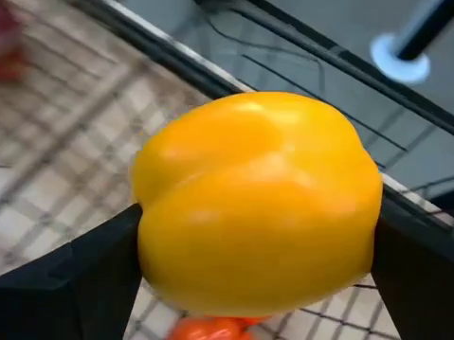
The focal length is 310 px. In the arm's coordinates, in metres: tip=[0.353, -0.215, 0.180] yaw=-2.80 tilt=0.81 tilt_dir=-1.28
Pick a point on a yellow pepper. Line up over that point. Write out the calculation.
Yellow pepper: at (258, 203)
Spot straight below the gripper: (263, 220)
Gap right in the picture ~ -0.006 m
Gap up in the picture ~ -0.004 m
Picture right, in the arm's axes = (cos(yaw), sin(yaw)) = (cos(-2.80), sin(-2.80)) = (-0.942, -0.335)
Picture up, in the arm's axes = (-sin(yaw), cos(yaw)) = (0.335, -0.942)
Move = gap right * picture right + gap up * picture up = -0.006 * (-0.942, -0.335) + (-0.004) * (0.335, -0.942) = (0.004, 0.006) m
New position = tip + move = (0.353, -0.215) + (0.004, 0.006) = (0.357, -0.209) m
Length of the move = sqrt(0.004**2 + 0.006**2) = 0.007 m
Already lined up (within 0.02 m)? 0.007 < 0.02, so yes
